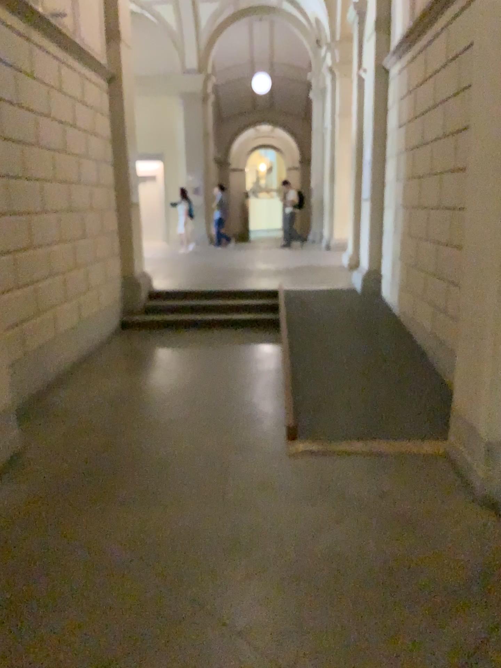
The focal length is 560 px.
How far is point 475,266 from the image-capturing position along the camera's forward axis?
9.75ft

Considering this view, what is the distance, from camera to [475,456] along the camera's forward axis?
9.88ft

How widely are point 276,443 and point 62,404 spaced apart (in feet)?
5.85

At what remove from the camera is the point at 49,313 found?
16.1 ft

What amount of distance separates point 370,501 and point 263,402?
1.62 metres

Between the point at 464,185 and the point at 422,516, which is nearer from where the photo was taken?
the point at 422,516

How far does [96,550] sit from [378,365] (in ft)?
9.95

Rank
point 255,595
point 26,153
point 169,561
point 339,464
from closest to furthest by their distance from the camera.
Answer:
1. point 255,595
2. point 169,561
3. point 339,464
4. point 26,153

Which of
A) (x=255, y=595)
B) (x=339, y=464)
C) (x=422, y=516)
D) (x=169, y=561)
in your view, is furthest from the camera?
(x=339, y=464)

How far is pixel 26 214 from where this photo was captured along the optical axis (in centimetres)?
447

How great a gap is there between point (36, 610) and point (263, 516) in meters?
1.10

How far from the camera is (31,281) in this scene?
455cm

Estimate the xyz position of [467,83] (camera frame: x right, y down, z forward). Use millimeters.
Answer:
(1168, -1305, 3031)

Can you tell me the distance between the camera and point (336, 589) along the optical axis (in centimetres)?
225

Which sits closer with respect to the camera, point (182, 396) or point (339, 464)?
point (339, 464)

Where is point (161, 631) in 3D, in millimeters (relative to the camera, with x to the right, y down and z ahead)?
(-318, 1105, 2047)

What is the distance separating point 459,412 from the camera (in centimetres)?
323

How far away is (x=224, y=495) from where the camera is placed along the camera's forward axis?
301 cm

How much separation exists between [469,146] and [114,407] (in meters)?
3.03

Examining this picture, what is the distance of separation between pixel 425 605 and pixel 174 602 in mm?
963

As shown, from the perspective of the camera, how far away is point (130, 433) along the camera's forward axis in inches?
152

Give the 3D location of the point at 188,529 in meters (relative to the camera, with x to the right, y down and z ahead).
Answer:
(-0.29, 0.97, 2.69)

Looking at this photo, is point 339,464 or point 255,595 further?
point 339,464
